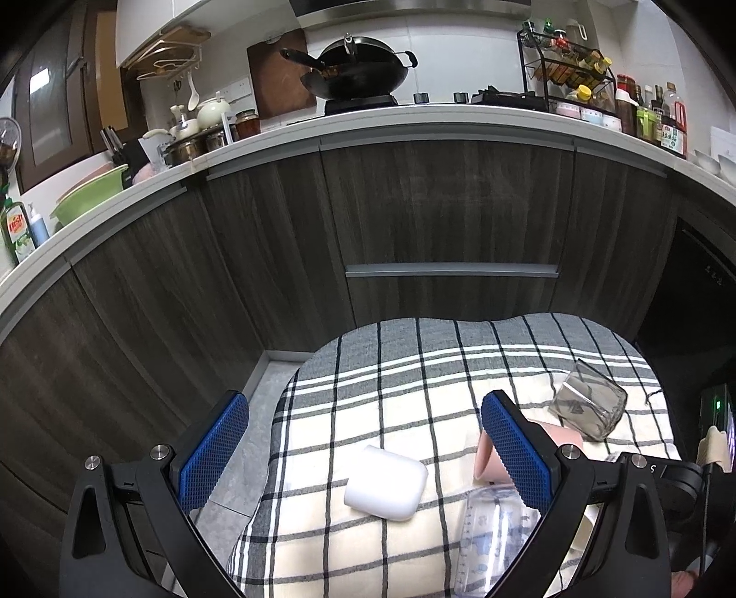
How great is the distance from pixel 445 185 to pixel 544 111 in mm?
447

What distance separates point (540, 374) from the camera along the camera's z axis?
0.34 metres

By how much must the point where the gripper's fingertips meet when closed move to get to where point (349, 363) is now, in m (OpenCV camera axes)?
(-0.022, 0.041, 0.286)

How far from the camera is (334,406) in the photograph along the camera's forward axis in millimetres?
358

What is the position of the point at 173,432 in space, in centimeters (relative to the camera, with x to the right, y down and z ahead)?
(-49.8, 31.4, 56.7)

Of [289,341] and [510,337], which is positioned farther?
[289,341]

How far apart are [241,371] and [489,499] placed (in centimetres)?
89.2

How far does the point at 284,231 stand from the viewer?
0.71 m

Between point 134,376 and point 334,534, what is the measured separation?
1.810 feet

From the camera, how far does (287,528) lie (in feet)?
0.75

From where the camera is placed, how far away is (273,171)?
1.986 ft

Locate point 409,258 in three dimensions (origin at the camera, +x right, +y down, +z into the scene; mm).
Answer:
(115, -138, 706)

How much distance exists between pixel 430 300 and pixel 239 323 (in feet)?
2.04

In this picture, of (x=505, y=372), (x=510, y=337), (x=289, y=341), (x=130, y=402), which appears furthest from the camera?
(x=289, y=341)

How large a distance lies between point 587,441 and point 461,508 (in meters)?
0.18

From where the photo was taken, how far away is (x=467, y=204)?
58.5 centimetres

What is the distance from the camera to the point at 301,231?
2.312 feet

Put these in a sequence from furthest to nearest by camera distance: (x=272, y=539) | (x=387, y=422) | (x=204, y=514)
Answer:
1. (x=204, y=514)
2. (x=387, y=422)
3. (x=272, y=539)

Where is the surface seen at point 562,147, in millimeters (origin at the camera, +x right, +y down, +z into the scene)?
(443, -369, 435)

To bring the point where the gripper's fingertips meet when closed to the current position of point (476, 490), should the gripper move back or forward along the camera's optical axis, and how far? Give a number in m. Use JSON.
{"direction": "forward", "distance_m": 0.074}

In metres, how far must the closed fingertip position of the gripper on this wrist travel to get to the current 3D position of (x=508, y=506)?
0.18

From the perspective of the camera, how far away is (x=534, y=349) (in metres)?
0.38

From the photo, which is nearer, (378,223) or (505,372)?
(505,372)

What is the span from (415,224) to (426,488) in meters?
0.56

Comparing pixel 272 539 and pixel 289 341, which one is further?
pixel 289 341

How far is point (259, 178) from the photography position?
2.039 feet

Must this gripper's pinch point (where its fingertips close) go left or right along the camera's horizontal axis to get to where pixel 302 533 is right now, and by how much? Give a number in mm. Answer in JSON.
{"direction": "left", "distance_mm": 64}
